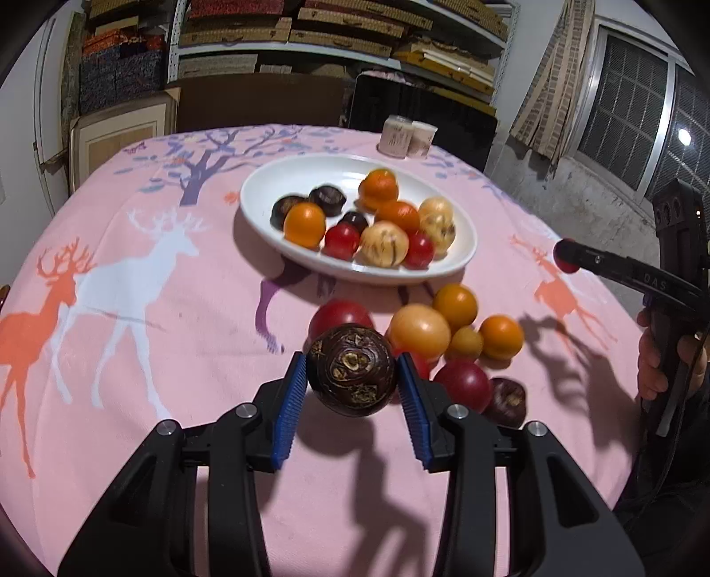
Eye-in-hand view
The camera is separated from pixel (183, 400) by 5.0 inches.
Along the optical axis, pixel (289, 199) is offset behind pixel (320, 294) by 1.4 inches.
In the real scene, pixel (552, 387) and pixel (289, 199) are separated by 11.8 inches, point to point.
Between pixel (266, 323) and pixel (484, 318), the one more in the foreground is pixel (266, 323).
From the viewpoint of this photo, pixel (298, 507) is 4.1 inches away.
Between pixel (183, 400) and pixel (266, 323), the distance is 3.1 inches.
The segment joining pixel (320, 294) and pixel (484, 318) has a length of 5.9 inches.
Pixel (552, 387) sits 7.1 inches from the camera.
